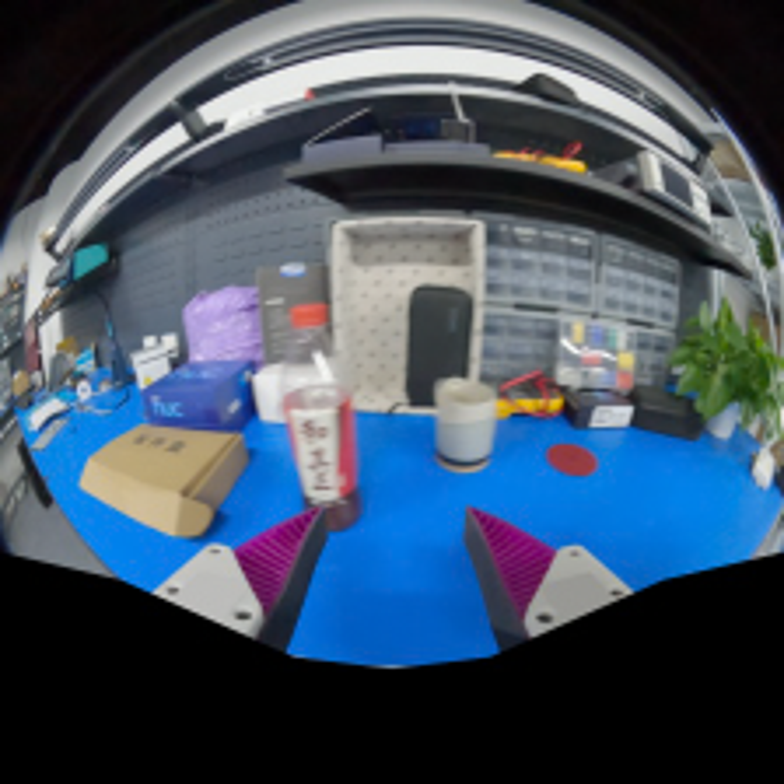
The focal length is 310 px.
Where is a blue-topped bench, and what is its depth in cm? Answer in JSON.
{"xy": [421, 526], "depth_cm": 36.1}
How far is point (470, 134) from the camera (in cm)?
63.7
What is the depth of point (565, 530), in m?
0.320
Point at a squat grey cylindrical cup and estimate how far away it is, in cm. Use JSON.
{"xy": [467, 428], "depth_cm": 43.7}
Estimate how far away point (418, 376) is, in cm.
66.2
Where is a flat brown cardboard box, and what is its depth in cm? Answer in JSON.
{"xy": [162, 477], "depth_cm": 31.7}
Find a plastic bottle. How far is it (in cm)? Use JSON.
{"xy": [323, 442], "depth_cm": 30.4}
